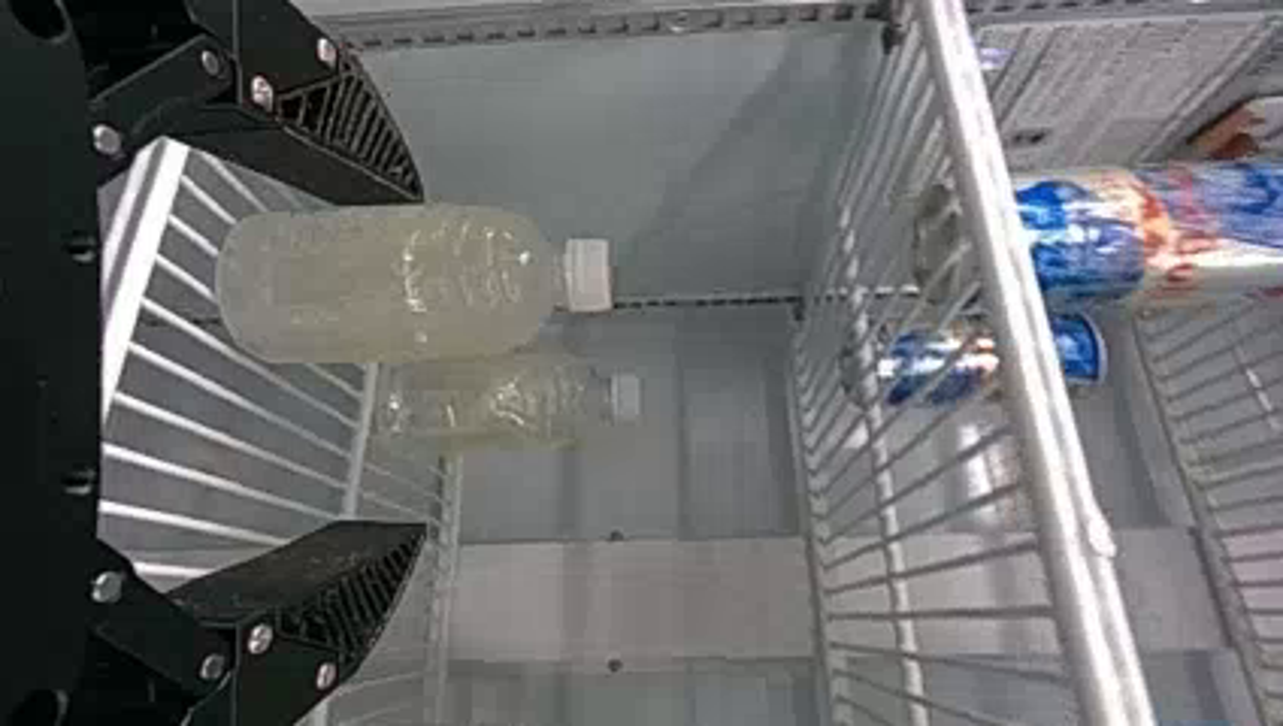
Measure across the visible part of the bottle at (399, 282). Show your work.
Physical size ≈ 15.5 cm
Edge pixels: (219, 290), (606, 275)
Size in pixels = √((606 - 219)² + (290 - 275)²) = 387 px
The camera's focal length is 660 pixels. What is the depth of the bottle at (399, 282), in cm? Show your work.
Depth = focal length × physical size / size in pixels = 660 × 15.5 / 387 = 26.4 cm
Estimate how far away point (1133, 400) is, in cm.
53.2
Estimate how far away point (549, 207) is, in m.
0.426
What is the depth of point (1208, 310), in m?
0.481
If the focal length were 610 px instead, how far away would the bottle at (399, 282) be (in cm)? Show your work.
Depth = focal length × physical size / size in pixels = 610 × 15.5 / 387 = 24.4 cm
